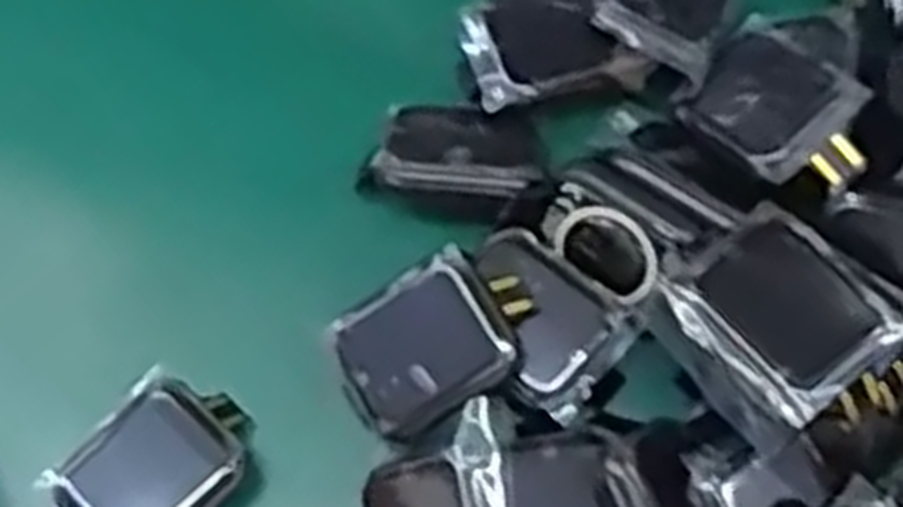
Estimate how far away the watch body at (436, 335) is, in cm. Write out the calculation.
Edge pixels: (348, 396), (499, 305)
Actual size ≈ 4.4 cm
Size in the image = √((499 − 348)² + (396 − 305)²) = 176 px
Focal length ≈ 1350 px
Distance = focal length × actual size ÷ size in the image = 1350 × 4.4 ÷ 176 = 33.8 cm
